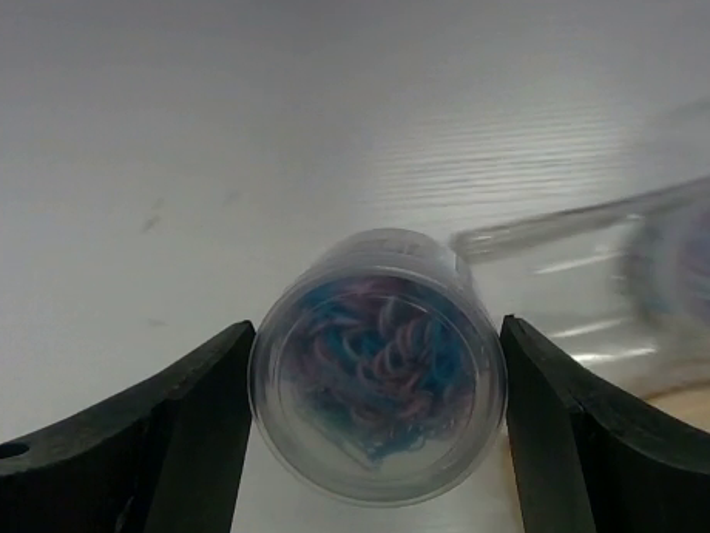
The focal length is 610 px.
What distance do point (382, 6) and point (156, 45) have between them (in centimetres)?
11.8

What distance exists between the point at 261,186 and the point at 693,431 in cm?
25.9

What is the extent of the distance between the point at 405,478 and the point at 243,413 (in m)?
0.04

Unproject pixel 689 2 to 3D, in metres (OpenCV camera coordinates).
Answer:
(0.166, -0.131, 0.286)

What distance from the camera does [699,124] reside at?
0.28 metres

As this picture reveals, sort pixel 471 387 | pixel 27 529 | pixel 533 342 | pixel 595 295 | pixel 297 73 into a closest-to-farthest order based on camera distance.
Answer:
pixel 27 529
pixel 533 342
pixel 471 387
pixel 595 295
pixel 297 73

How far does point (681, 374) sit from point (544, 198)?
108 mm

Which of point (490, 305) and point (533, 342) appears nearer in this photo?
point (533, 342)

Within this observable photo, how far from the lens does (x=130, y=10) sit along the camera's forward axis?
32.3 cm

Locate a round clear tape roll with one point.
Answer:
(377, 371)

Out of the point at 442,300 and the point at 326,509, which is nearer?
the point at 442,300

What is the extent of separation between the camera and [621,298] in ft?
0.94

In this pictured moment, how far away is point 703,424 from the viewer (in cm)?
28.0

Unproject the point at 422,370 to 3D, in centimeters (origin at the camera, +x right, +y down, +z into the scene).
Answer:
(1.6, 2.5, 14.8)

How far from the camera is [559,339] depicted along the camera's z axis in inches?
11.48

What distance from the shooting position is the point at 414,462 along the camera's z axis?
15.0 centimetres

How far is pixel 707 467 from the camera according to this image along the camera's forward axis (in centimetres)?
6.0

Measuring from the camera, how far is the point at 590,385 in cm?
9.8
